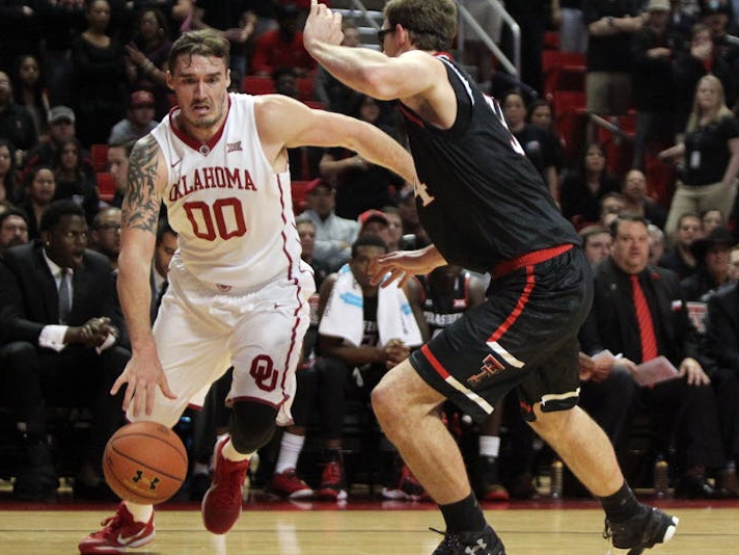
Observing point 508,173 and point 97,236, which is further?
point 97,236

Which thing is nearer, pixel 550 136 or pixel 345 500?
pixel 345 500

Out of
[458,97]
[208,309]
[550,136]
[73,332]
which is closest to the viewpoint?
[458,97]

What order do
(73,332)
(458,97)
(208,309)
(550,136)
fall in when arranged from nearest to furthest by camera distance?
(458,97), (208,309), (73,332), (550,136)

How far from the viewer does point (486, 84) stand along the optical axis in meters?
28.8

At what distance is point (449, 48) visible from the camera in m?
10.1

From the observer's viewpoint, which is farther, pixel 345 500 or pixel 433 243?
pixel 345 500

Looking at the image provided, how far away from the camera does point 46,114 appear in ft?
80.7

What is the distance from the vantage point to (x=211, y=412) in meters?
17.1

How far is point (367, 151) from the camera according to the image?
37.3 feet

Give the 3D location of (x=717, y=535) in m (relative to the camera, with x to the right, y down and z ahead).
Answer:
(1.59, 1.18, 13.32)

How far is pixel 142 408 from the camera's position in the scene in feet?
32.2

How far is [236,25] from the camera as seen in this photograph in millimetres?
26820

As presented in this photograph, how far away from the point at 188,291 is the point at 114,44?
13189 mm

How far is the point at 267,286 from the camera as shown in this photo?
11.7 meters

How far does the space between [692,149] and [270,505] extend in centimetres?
978

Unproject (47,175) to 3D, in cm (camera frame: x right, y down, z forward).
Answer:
(-225, -71, 2035)

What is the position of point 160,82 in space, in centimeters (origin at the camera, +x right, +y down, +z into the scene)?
(-177, -164, 2460)

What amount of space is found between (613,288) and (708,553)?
6.59 meters

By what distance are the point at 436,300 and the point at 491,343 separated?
8.87 metres

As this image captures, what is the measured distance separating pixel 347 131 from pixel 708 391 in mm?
7501

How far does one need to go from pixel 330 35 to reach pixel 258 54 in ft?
58.1

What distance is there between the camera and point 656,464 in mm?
18801
